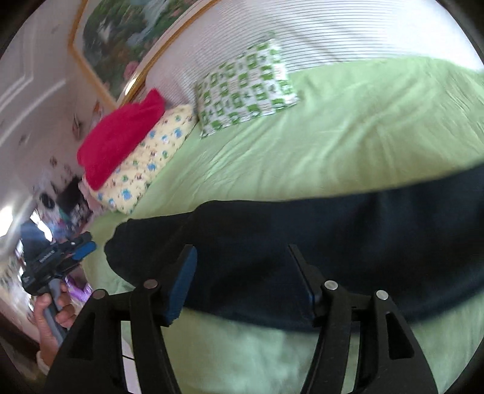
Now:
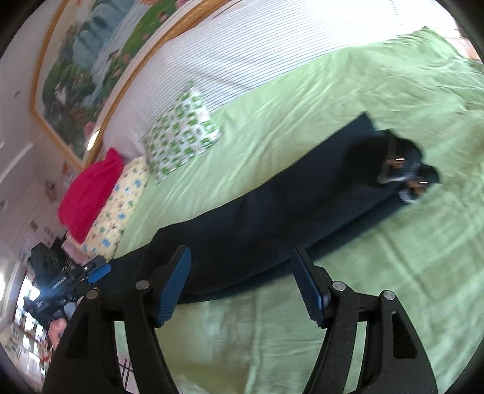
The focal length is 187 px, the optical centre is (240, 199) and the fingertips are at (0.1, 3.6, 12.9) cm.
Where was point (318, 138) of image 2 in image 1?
[440, 150]
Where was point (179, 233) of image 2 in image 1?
[249, 218]
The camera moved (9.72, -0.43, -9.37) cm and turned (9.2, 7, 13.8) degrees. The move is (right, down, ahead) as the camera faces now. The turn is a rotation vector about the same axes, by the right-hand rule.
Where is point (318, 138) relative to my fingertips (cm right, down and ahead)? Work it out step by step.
Same point in image 1: (440, 150)
Lens distortion: too large to triangulate
Depth by eye ≈ 25.6 cm
Right of the camera ≈ 11.9 cm
Down from the camera ≈ -9.3 cm
From the fingertips = (right, down, depth) − fingertips = (11.9, -9.3, 25.6) − (0.1, 3.6, 12.9) = (11.8, -12.9, 12.7) cm
Would the fingertips close on that exact spot? no
